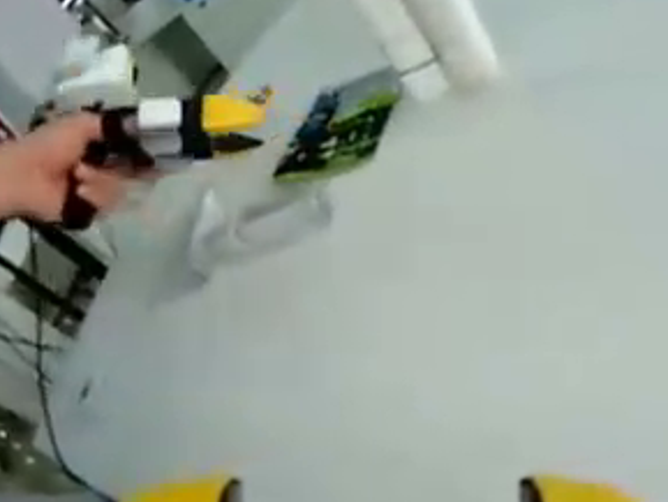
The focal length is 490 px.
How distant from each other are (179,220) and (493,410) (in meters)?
0.439

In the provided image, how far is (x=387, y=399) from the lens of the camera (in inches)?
9.71

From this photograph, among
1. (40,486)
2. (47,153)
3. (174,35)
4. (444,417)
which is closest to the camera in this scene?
(444,417)

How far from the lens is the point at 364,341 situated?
0.280 m

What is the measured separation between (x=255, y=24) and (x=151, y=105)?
9.328 ft

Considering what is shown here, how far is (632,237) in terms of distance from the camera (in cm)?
21.5

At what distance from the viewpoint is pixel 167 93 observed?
369.3 cm

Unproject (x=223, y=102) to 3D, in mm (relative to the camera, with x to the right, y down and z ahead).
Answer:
(-89, -117, 367)

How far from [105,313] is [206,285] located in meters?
0.199

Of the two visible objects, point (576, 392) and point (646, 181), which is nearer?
point (576, 392)

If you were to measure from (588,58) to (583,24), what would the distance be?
61 millimetres

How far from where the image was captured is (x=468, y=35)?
1.100 ft

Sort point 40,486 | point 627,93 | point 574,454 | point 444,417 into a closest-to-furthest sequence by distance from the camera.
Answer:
1. point 574,454
2. point 444,417
3. point 627,93
4. point 40,486

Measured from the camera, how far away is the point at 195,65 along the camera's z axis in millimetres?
3860

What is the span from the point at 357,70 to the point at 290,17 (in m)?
0.452

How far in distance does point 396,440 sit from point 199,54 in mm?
4252

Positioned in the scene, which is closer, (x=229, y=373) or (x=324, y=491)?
(x=324, y=491)

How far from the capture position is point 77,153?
0.329m

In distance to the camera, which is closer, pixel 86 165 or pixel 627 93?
pixel 627 93

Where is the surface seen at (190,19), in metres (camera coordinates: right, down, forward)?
(-0.959, -1.511, 2.832)

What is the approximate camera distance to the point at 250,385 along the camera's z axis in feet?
1.025

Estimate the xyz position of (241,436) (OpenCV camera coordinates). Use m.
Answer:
(-0.060, 0.117, 0.290)

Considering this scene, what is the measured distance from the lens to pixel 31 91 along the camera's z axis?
11.527 feet
